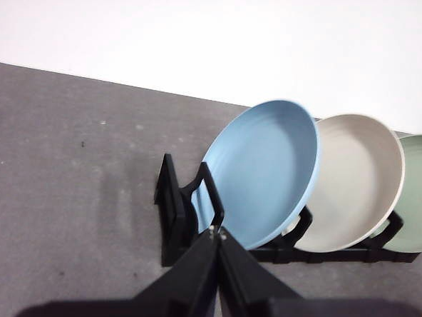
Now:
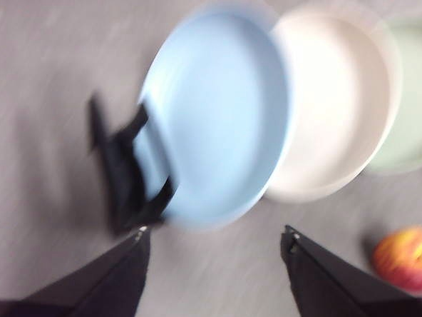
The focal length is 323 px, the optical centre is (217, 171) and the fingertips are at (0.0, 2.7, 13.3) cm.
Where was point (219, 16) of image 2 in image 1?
[267, 108]
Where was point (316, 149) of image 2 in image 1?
[339, 217]
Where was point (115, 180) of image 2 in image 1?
[178, 211]
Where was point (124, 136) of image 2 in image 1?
[184, 190]
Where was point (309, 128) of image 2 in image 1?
[334, 198]
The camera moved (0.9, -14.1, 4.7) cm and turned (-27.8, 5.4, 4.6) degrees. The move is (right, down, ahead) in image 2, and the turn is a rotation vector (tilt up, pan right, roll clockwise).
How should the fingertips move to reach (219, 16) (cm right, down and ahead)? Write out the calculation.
Match in image 1: (267, 108)
Lens distortion: small
Corrected for the turn = (267, 108) rotated by (27.8, -5.4, -4.6) degrees = (231, -91)
Disparity in y = -91 - 16 = -107 px
Pixels from centre = -91 - 171 = -262 px
Depth = (focal length × move down - pixels from centre × move ahead) / disparity = (323 × (-14.1) - (-262) × 4.7) / (-107) = (-4554.3 - (-1231.4)) / (-107) = -3322.9 / (-107) = 31.1 cm
Right of the camera = (x - centre x) × depth / focal length = (219 - 217) × 31.1 / 323 = 0.2 cm
Down from the camera = (y - centre y) × depth / focal length = (16 - 171) × 31.1 / 323 = -14.9 cm
From the fingertips = (right, down, depth) - fingertips = (0.2, -14.9, 31.1) - (0.0, 2.7, 13.3) = (0.2, -17.6, 17.8) cm
Would the fingertips close on that exact spot? no
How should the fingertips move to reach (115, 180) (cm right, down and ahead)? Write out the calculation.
Match in image 1: (178, 211)
Lens distortion: small
Corrected for the turn = (178, 211) rotated by (27.8, -5.4, -4.6) degrees = (140, 53)
Disparity in y = 53 - 180 = -127 px
Pixels from centre = 53 - 171 = -118 px
Depth = (focal length × move down - pixels from centre × move ahead) / disparity = (323 × (-14.1) - (-118) × 4.7) / (-127) = (-4554.3 - (-554.6)) / (-127) = -3999.7 / (-127) = 31.5 cm
Right of the camera = (x - centre x) × depth / focal length = (115 - 217) × 31.5 / 323 = -9.9 cm
Down from the camera = (y - centre y) × depth / focal length = (180 - 171) × 31.5 / 323 = 0.9 cm
From the fingertips = (right, down, depth) - fingertips = (-9.9, 0.9, 31.5) - (0.0, 2.7, 13.3) = (-9.9, -1.8, 18.2) cm
Would the fingertips close on that exact spot? no
